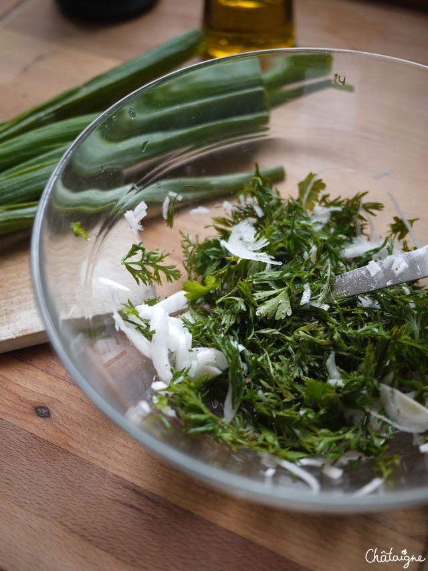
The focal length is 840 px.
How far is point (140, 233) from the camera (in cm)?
41.6
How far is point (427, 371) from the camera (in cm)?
36.4
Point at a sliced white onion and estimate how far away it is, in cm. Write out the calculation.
Position in the image: (160, 345)
Edge pixels: (158, 308), (164, 381)
Apparent span = sqrt((164 - 158)^2 + (381 - 308)^2) = 73 px
Actual span ≈ 3.2 cm
Distance from the camera = focal length * actual span / apparent span = 840 * 3.2 / 73 = 36.8 cm
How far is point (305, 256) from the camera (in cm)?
40.0
